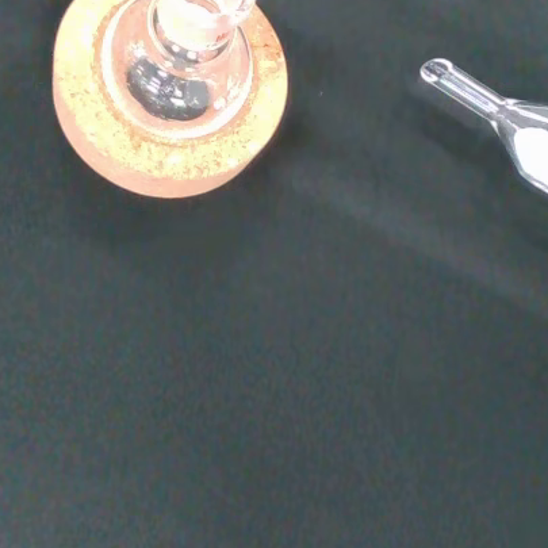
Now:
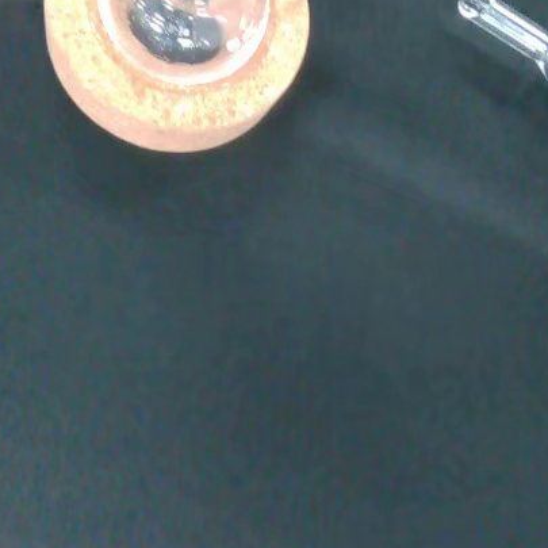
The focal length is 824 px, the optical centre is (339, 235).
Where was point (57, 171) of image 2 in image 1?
[60, 214]
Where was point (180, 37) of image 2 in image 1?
[174, 97]
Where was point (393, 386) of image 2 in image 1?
[360, 412]
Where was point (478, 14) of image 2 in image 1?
[438, 79]
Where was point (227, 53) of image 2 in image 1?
[215, 111]
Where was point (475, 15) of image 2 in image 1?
[435, 80]
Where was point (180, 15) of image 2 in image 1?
[173, 79]
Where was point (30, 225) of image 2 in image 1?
[34, 262]
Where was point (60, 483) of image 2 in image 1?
[55, 497]
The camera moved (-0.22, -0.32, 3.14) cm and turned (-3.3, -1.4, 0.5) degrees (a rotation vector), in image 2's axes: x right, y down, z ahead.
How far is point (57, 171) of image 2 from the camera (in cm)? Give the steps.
Same point in image 1: (60, 214)
Lens distortion: small
Corrected for the turn = (60, 214) rotated by (3.3, 1.4, -0.5) degrees = (81, 169)
Disparity in x = 81 - 57 = 24 px
Pixels from centre = 81 - 339 = -258 px
Depth = (focal length * move right - pixels from centre * move ahead) / disparity = (824 * (-0.22) - (-258) * 3.14) / 24 = (-181.28 - (-810.12)) / 24 = 628.84 / 24 = 26.2 cm
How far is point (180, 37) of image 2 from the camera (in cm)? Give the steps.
Same point in image 1: (174, 97)
Lens distortion: small
Corrected for the turn = (174, 97) rotated by (3.3, 1.4, -0.5) degrees = (192, 50)
Disparity in y = 50 - 37 = 13 px
Pixels from centre = 50 - 235 = -185 px
Depth = (focal length * move down - pixels from centre * move ahead) / disparity = (824 * (-0.32) - (-185) * 3.14) / 13 = (-263.68 - (-580.9)) / 13 = 317.22 / 13 = 24.4 cm
